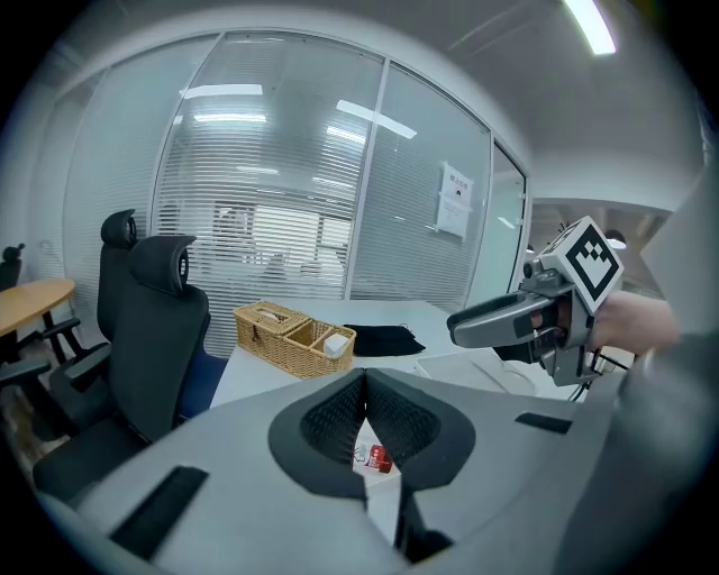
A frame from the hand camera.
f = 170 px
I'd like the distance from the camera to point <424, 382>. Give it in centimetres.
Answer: Approximately 7.8 centimetres.
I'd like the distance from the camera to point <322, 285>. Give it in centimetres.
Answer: Approximately 85.8 centimetres.
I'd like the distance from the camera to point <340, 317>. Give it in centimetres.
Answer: Approximately 67.8 centimetres.
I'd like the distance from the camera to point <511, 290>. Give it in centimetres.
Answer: Approximately 164.5 centimetres.
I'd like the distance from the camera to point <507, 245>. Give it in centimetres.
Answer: Approximately 145.0 centimetres.
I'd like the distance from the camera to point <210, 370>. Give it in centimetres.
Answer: Approximately 58.4 centimetres.
